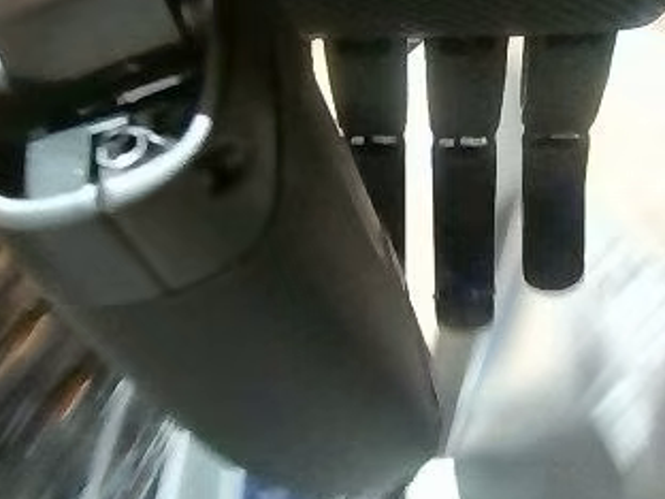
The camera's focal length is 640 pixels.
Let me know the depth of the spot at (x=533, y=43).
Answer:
104 mm
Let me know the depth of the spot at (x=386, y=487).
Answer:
92 mm
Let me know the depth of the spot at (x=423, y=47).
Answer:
118 mm
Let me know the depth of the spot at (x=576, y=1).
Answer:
70 mm
